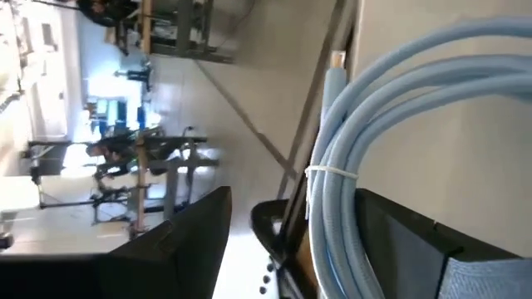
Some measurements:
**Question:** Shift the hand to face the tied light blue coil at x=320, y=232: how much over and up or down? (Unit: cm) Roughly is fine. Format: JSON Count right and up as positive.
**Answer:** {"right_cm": 1, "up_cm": -1}

